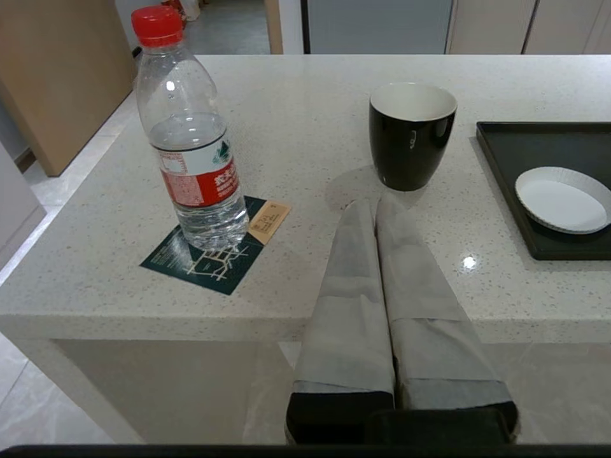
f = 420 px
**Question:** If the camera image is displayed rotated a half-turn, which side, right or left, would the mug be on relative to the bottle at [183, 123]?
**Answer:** left

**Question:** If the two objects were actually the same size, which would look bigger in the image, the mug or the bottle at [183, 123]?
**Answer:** the bottle

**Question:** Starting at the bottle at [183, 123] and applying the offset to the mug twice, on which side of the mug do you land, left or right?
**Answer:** right

